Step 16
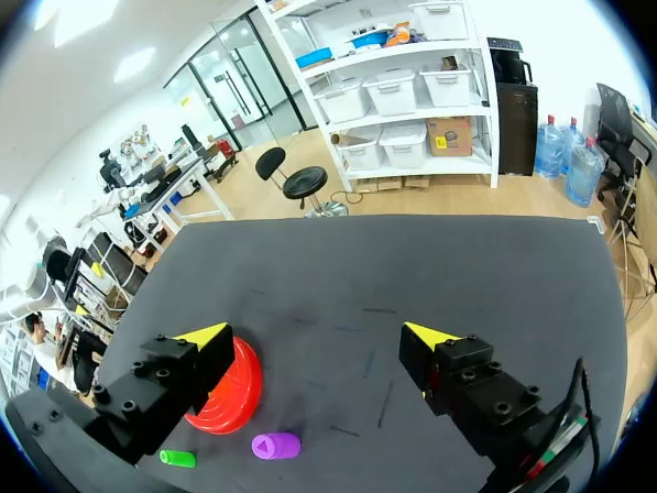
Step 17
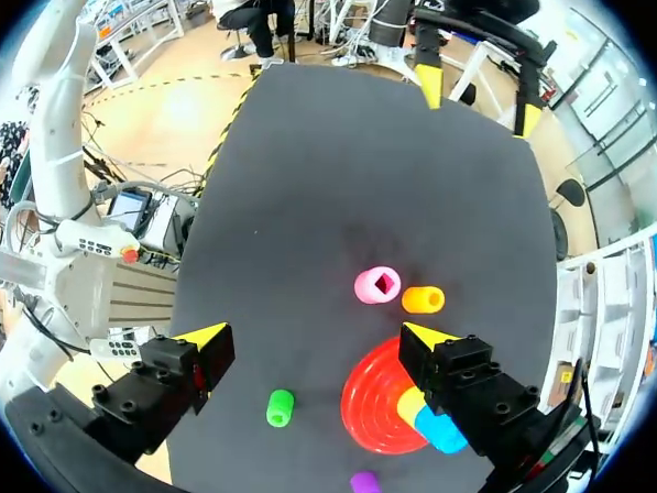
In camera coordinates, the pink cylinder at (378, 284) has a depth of 0.24 m.
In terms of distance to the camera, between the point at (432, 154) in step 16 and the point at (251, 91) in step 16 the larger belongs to the point at (251, 91) in step 16.
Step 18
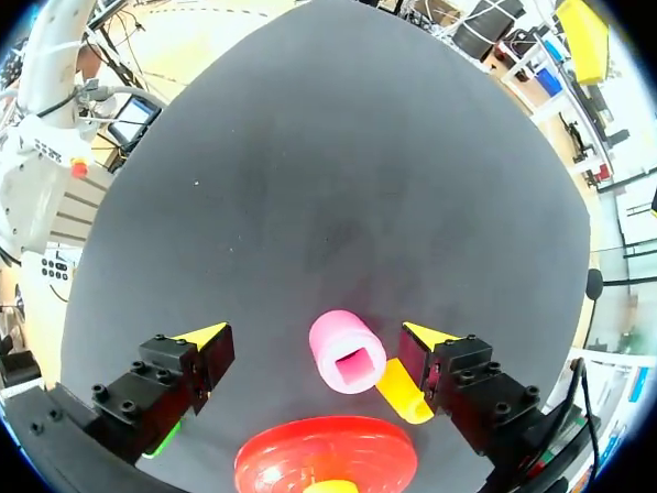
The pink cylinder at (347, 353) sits 0.10 m from the camera.
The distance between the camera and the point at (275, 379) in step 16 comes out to 0.27 m.
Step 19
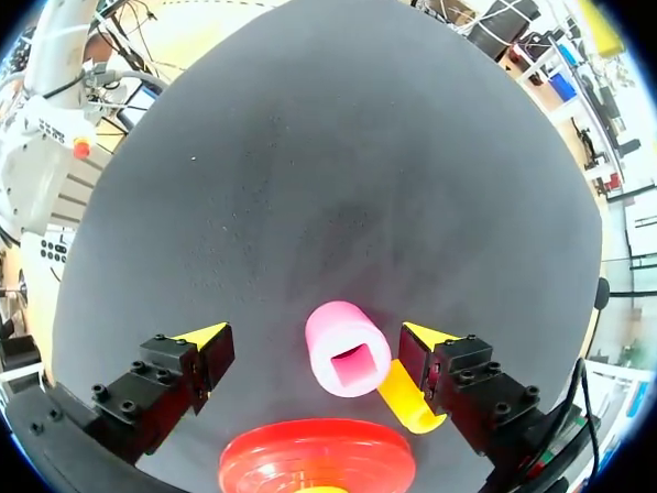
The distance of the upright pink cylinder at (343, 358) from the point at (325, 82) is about 0.19 m.
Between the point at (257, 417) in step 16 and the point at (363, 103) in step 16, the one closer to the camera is the point at (257, 417) in step 16.
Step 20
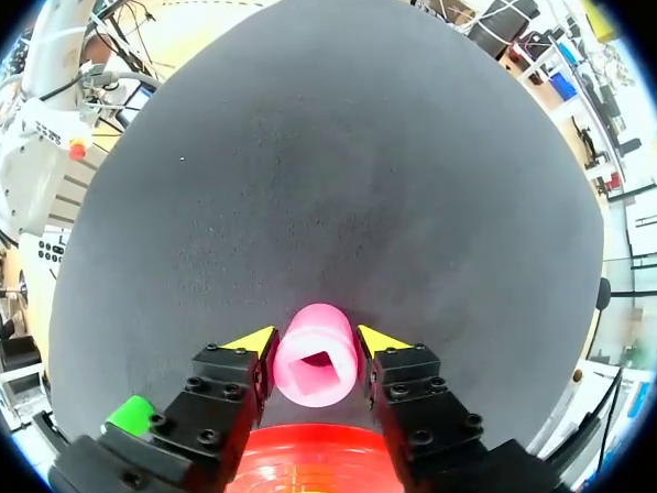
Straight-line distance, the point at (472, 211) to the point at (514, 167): 0.08 m.
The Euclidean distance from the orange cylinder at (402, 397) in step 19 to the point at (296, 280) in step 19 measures 0.09 m.
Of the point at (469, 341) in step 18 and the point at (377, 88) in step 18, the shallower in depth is the point at (469, 341) in step 18.
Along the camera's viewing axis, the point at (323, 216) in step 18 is 0.16 m out.
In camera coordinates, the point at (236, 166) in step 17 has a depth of 0.30 m.
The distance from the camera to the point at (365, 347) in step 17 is 0.25 m.
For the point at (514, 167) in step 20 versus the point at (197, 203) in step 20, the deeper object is the point at (514, 167) in step 20.
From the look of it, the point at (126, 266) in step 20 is 0.12 m from the camera.
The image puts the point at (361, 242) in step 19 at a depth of 0.14 m.
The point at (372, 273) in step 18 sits 0.16 m from the camera.
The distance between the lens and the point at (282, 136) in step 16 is 3.49 m.
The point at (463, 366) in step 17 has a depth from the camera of 0.06 m.
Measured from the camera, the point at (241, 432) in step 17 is 0.21 m away.
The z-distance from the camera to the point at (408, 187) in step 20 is 0.14 m.
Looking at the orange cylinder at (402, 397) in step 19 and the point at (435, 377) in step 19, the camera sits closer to the point at (435, 377) in step 19.
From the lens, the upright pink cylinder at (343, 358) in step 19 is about 0.10 m away.
